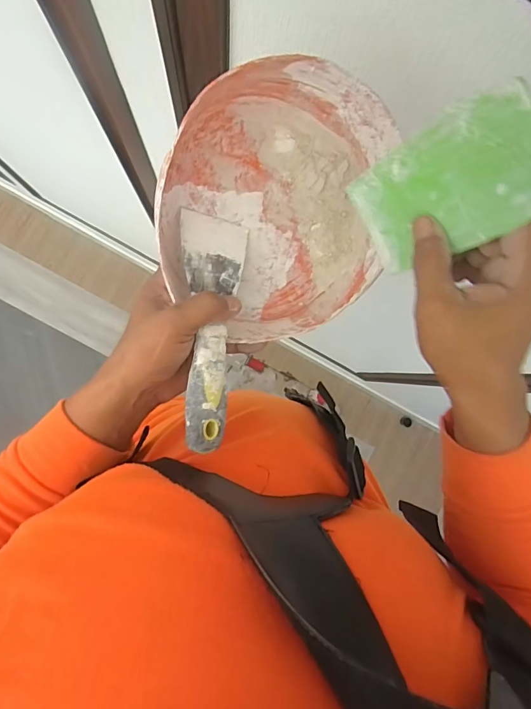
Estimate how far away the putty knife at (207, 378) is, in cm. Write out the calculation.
Edges: (213, 217), (213, 451)
Real size across the line of sight ≈ 18.4 cm
Size in pixels = 451 − 217 = 234 px
Focal length ≈ 420 px
Distance = focal length × real size / size in pixels = 420 × 18.4 / 234 = 33.0 cm
